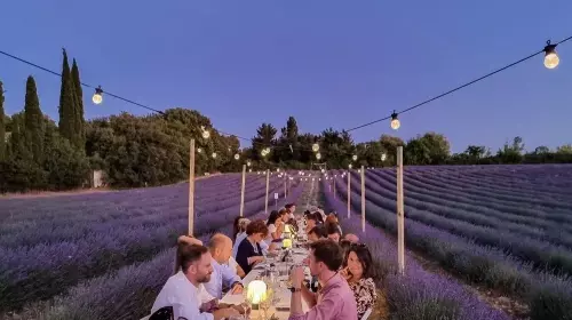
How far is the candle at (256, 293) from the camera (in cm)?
312.5
